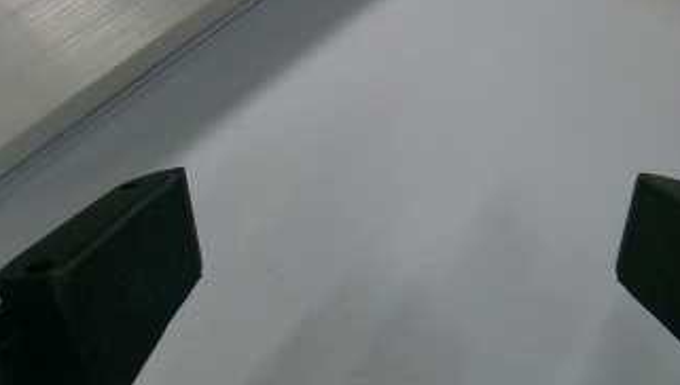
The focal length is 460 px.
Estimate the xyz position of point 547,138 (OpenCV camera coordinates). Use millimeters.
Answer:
(75, -20, 161)

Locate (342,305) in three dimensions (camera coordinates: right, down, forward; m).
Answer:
(0.001, 0.034, 0.139)

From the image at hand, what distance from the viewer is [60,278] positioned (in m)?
0.064

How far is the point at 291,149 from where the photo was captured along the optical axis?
0.172 m

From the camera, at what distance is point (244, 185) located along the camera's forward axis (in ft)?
0.546

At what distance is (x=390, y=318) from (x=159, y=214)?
0.076m

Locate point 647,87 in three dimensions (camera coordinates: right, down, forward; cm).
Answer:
(11.8, -4.1, 16.8)

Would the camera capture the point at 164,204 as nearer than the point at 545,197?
Yes

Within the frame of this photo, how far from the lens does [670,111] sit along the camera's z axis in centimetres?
16.1

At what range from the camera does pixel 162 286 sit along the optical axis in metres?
0.085

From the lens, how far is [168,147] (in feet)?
0.589

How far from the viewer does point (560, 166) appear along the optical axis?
0.507ft

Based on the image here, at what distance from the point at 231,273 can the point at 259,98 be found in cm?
7.5

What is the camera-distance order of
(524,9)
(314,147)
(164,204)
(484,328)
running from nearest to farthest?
(164,204), (484,328), (314,147), (524,9)

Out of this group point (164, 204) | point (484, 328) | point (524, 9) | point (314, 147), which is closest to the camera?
point (164, 204)

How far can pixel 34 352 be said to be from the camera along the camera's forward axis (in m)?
0.066

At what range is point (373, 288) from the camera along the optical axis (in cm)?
14.0

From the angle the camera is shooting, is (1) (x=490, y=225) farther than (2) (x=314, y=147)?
No

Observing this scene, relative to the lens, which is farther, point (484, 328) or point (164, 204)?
point (484, 328)

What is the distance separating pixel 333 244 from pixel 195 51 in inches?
4.47

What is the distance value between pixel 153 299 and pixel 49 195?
0.118 m

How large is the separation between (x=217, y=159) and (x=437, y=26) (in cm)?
10.9

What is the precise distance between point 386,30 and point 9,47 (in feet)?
0.507
